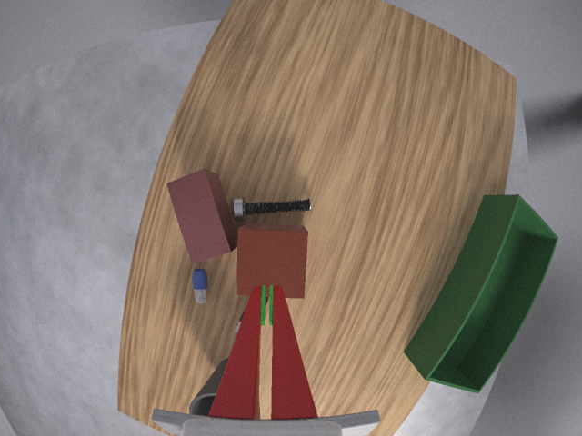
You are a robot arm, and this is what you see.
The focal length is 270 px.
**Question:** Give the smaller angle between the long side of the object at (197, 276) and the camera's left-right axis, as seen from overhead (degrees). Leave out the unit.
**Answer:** 89

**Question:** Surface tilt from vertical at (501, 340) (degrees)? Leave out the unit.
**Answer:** 0

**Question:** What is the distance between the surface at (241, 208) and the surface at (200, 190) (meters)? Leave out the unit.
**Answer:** 0.040

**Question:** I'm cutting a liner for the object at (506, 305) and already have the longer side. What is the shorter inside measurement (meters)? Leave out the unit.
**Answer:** 0.091

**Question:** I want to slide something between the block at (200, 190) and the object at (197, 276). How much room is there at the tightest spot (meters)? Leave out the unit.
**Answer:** 0.015

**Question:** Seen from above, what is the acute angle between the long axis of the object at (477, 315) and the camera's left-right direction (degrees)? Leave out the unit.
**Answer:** 62

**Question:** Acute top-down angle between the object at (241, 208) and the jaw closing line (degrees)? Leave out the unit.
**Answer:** 2

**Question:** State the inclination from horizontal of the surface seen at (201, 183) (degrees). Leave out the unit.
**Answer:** 0

